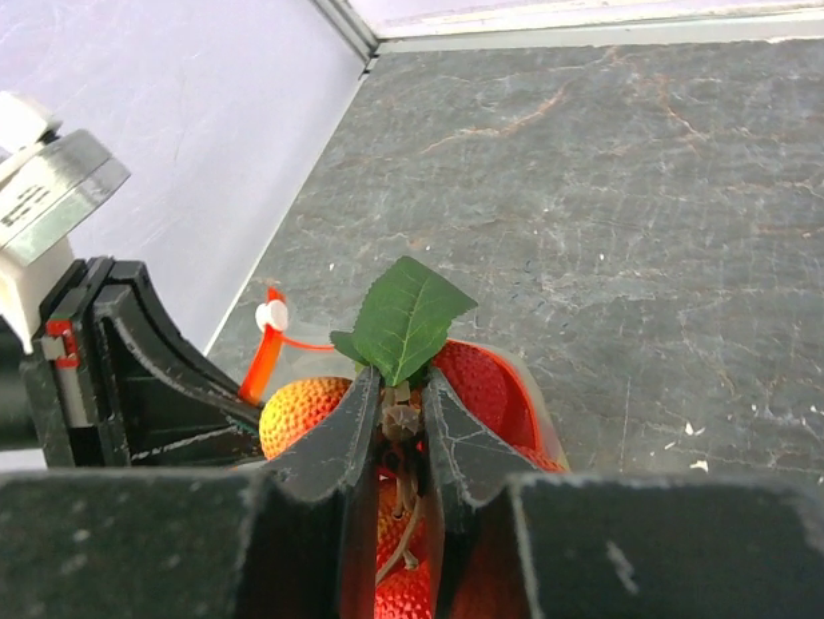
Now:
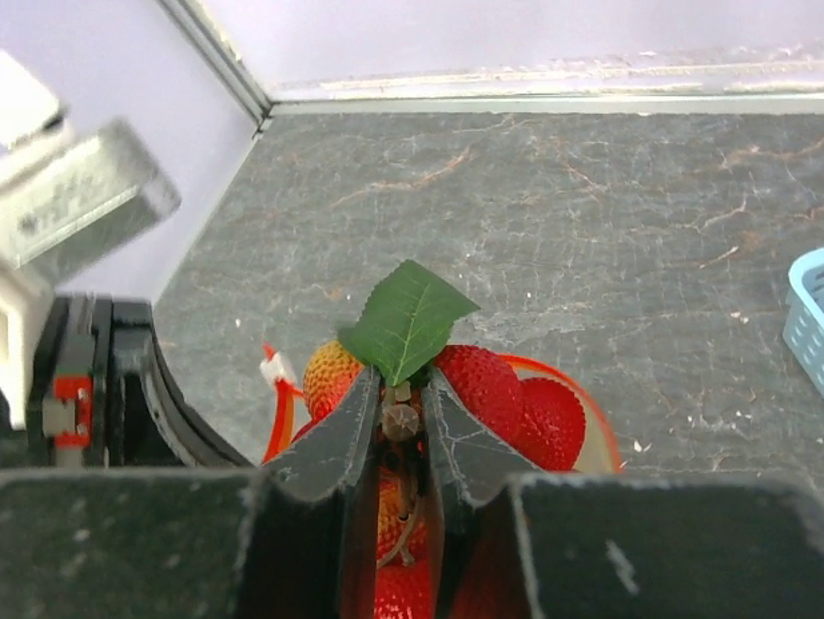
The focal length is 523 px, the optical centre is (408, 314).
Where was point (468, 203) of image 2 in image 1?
[553, 153]
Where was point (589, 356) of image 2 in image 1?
[654, 328]
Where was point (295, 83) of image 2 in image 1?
[399, 19]
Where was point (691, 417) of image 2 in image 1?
[755, 406]
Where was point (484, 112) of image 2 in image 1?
[584, 46]
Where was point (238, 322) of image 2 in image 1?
[331, 266]
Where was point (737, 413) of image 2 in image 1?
[812, 408]
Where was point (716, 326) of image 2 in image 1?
[808, 307]
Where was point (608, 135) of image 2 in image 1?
[723, 71]
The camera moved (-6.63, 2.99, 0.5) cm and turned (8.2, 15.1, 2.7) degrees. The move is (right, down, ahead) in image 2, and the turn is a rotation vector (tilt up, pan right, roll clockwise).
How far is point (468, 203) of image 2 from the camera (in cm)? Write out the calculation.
Same point in image 1: (553, 153)
Lens distortion: small
Corrected for the turn = (553, 153) rotated by (-8.2, -15.1, -2.7) degrees = (404, 233)
Shift in x = 404 − 468 = -64 px
Pixels from centre = 404 − 408 = -4 px
Depth = (focal length × move right − pixels from centre × move ahead) / shift = (523 × (-6.63) − (-4) × 0.5) / (-64) = (-3467.49 − (-2)) / (-64) = -3465.49 / (-64) = 54.1 cm
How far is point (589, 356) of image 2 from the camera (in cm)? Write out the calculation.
Same point in image 1: (654, 328)
Lens distortion: small
Corrected for the turn = (654, 328) rotated by (-8.2, -15.1, -2.7) degrees = (505, 392)
Shift in x = 505 − 589 = -84 px
Pixels from centre = 505 − 408 = 97 px
Depth = (focal length × move right − pixels from centre × move ahead) / shift = (523 × (-6.63) − 97 × 0.5) / (-84) = (-3467.49 − 48.5) / (-84) = -3515.99 / (-84) = 41.9 cm
